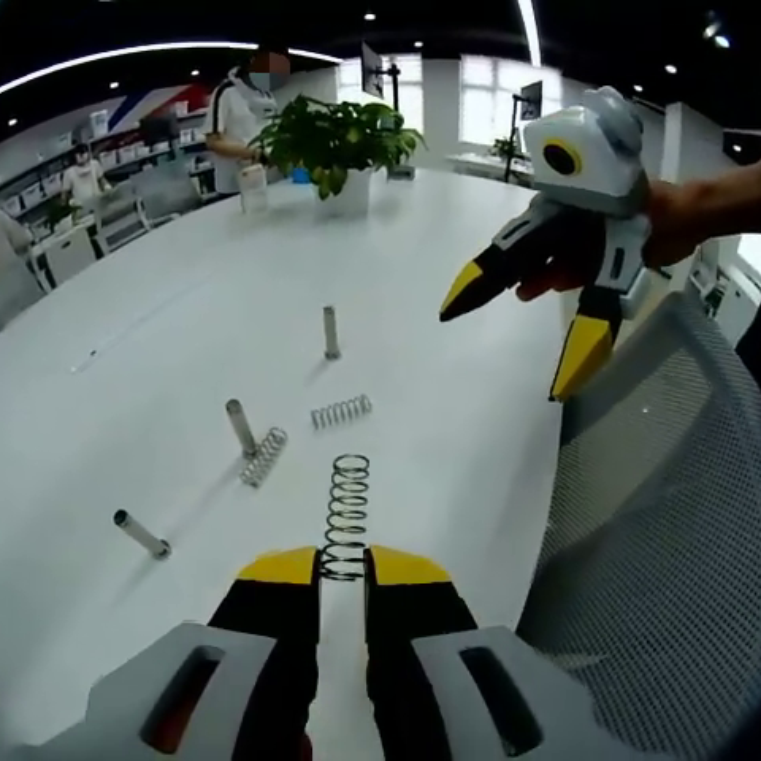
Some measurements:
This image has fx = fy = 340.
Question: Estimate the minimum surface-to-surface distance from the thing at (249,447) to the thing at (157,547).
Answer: 9.5 centimetres

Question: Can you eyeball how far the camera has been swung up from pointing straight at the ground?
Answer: 47 deg

